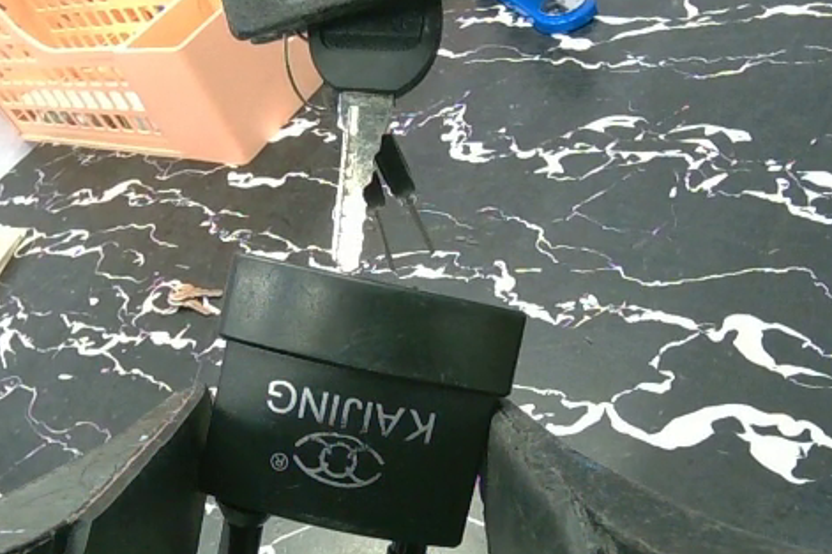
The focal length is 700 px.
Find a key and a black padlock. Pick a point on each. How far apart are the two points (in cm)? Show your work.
Key: at (373, 55), depth: about 13.6 cm
Black padlock: at (361, 389), depth: about 12.5 cm
Gap across the image: about 6.4 cm
Depth gap = 13.6 - 12.5 = 1.1 cm
Distance = sqrt(gap across the image^2 + depth gap^2) = sqrt(6.4^2 + 1.1^2) = 6.5 cm
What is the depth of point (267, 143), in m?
0.475
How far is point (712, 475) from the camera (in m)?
0.224
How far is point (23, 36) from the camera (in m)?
0.504
